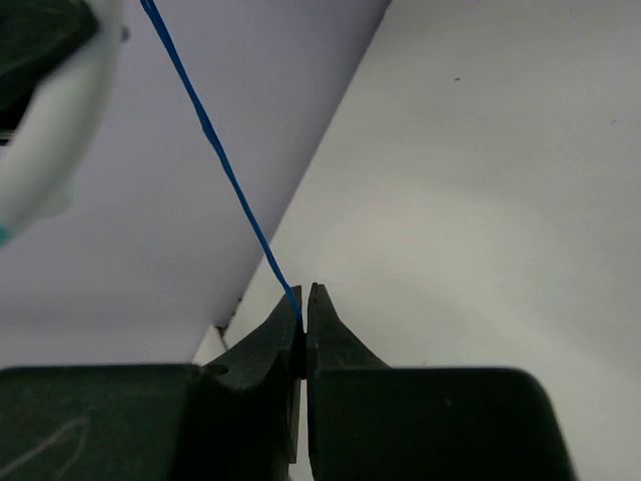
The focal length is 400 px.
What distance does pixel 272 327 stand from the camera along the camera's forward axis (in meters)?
0.102

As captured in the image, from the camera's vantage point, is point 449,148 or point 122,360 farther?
point 122,360

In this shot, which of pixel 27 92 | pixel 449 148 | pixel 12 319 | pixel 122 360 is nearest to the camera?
pixel 27 92

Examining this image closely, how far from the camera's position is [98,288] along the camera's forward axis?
69.1cm

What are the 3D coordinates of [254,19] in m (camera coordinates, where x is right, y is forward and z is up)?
(-0.116, 0.675, 0.385)

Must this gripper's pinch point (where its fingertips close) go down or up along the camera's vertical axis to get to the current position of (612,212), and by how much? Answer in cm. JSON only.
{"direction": "up", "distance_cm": 4.0}

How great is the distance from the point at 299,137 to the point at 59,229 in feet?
1.457

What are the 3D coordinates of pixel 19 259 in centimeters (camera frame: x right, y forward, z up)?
(-48.9, 63.1, -2.5)

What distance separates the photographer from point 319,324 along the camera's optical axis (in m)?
0.103

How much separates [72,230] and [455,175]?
60.6 centimetres

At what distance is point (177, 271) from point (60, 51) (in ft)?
2.003

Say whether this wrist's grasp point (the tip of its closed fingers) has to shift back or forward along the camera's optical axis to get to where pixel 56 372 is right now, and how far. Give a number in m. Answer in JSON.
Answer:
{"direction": "back", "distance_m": 0.115}

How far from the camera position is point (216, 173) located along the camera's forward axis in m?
0.719

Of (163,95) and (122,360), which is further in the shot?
(122,360)

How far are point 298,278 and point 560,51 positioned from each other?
1.329 feet

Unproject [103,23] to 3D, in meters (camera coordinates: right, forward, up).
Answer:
(-0.095, 0.169, 0.095)

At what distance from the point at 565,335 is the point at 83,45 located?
1.027 feet

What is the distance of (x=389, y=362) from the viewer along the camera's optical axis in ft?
1.223

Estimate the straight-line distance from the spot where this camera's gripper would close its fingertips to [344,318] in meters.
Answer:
0.314

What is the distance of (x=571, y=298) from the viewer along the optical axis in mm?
264

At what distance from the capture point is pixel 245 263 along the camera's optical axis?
78.5cm

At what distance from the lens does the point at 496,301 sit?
30.8 centimetres

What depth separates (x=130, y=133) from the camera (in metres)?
0.648

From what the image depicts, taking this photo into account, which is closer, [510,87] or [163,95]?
[510,87]

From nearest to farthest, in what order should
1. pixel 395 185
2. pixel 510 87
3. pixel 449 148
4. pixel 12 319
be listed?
pixel 510 87
pixel 449 148
pixel 395 185
pixel 12 319

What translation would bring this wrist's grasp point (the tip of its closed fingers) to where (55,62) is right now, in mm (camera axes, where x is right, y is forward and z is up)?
(-108, 17, 96)

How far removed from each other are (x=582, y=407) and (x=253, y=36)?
0.696m
